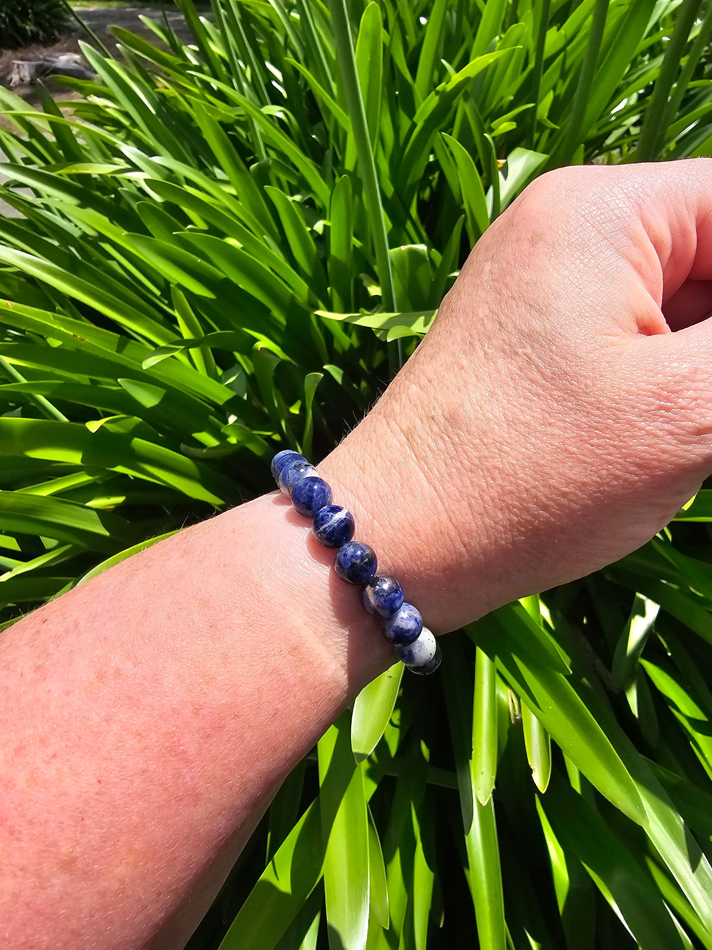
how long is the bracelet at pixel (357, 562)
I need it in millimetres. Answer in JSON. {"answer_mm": 70}
